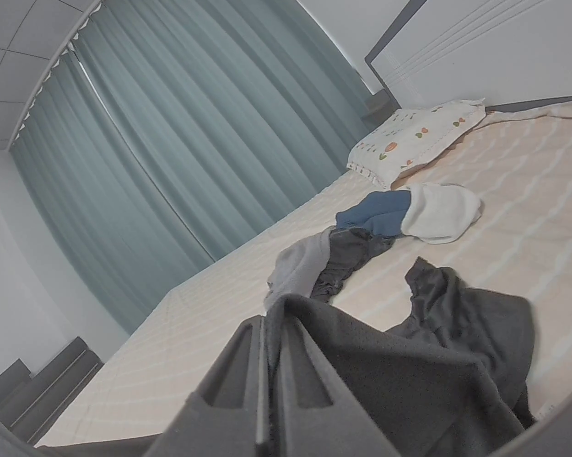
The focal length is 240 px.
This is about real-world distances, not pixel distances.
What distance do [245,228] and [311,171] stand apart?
0.66 m

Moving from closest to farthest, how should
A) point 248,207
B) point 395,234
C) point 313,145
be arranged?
point 395,234 → point 313,145 → point 248,207

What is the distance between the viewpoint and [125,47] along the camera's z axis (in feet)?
4.30

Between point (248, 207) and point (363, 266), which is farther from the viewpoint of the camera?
point (248, 207)

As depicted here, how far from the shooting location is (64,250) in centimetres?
202.6

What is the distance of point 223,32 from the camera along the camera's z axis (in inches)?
50.98

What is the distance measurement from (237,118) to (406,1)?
124.1 cm

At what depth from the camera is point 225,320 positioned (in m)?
0.70

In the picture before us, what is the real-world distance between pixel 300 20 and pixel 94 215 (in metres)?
2.44

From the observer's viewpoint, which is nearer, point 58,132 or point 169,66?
point 169,66

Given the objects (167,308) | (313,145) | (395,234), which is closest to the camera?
(395,234)

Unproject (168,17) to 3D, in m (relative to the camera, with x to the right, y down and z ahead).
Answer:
(-0.883, -1.597, 1.237)

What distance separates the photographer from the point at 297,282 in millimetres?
459

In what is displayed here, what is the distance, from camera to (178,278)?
1987 mm

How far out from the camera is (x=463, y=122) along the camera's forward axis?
0.60 m

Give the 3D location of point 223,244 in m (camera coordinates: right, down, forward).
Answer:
(-0.487, 0.131, 1.842)

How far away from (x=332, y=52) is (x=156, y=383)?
1.94 meters

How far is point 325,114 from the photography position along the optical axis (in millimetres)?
1488

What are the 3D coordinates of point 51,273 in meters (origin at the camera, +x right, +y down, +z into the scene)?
(-2.468, 0.587, 1.822)

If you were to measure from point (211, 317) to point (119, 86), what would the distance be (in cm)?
193.4

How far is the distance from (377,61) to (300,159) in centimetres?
79.7

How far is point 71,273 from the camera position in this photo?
2.04 metres

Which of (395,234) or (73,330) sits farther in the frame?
(73,330)
